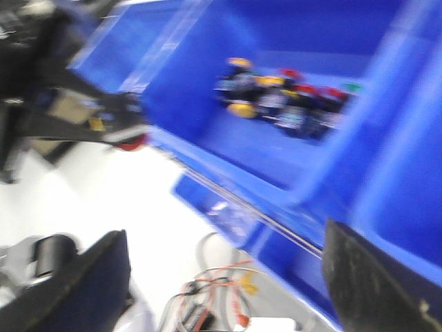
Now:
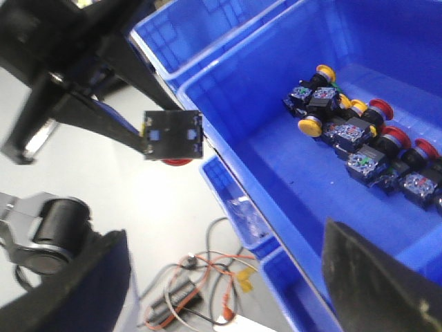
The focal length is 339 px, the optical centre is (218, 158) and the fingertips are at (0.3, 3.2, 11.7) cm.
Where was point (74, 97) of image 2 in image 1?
[36, 114]
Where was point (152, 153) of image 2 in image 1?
[109, 129]
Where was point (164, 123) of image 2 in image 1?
[112, 106]
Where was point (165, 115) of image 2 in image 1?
[111, 100]
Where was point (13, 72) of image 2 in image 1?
out of view
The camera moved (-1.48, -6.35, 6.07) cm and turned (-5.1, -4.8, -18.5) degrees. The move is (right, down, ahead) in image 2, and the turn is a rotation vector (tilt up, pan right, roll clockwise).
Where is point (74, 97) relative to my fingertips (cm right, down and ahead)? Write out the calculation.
In image 1: (36, 114)
Lens distortion: small
Without the rotation = (36, 114) rotated by (5.1, 4.8, 18.5) degrees = (94, 35)
Disparity in y = 35 - 97 = -62 px
Pixels from centre = 35 - 158 = -123 px
Depth = (focal length × move down - pixels from centre × move ahead) / disparity = (339 × (-6.35) - (-123) × 6.07) / (-62) = (-2152.65 - (-746.61)) / (-62) = -1406.04 / (-62) = 22.7 cm
Right of the camera = (x - centre x) × depth / focal length = (74 - 218) × 22.7 / 339 = -9.6 cm
Down from the camera = (y - centre y) × depth / focal length = (97 - 158) × 22.7 / 339 = -4.1 cm
Offset = (right, down, depth) - fingertips = (-9.6, -4.1, 22.7) - (0.3, 3.2, 11.7) = (-9.9, -7.3, 11.0) cm
If I closed now, would that point be between the fingertips? no
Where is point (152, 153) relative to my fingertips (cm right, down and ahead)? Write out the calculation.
In image 1: (109, 129)
Lens distortion: small
Without the rotation = (109, 129) rotated by (5.1, 4.8, 18.5) degrees = (157, 71)
Disparity in y = 71 - 153 = -82 px
Pixels from centre = 71 - 158 = -87 px
Depth = (focal length × move down - pixels from centre × move ahead) / disparity = (339 × (-6.35) - (-87) × 6.07) / (-82) = (-2152.65 - (-528.09)) / (-82) = -1624.56 / (-82) = 19.8 cm
Right of the camera = (x - centre x) × depth / focal length = (152 - 218) × 19.8 / 339 = -3.9 cm
Down from the camera = (y - centre y) × depth / focal length = (153 - 158) × 19.8 / 339 = -0.3 cm
Offset = (right, down, depth) - fingertips = (-3.9, -0.3, 19.8) - (0.3, 3.2, 11.7) = (-4.2, -3.5, 8.1) cm
If I closed now, would that point be between the fingertips? no
